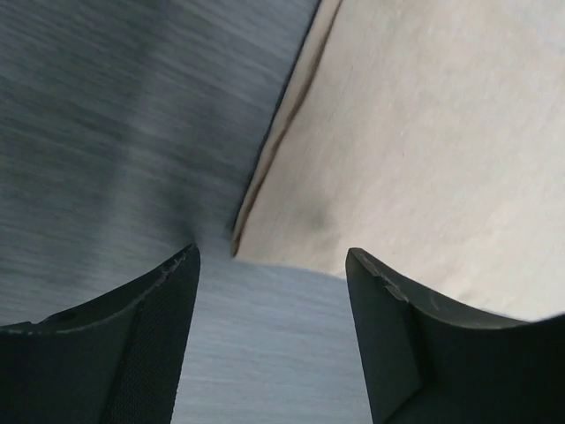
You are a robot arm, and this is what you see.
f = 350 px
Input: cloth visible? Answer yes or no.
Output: yes
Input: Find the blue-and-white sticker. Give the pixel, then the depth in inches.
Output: not in the image
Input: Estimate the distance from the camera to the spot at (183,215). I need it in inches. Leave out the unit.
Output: 5.7
